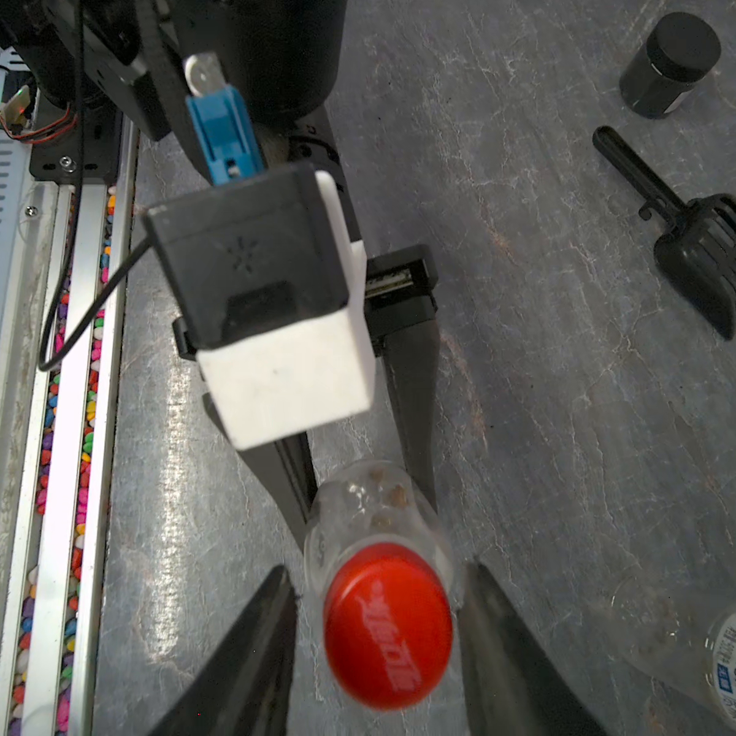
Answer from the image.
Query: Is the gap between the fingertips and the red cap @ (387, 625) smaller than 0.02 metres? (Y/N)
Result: Y
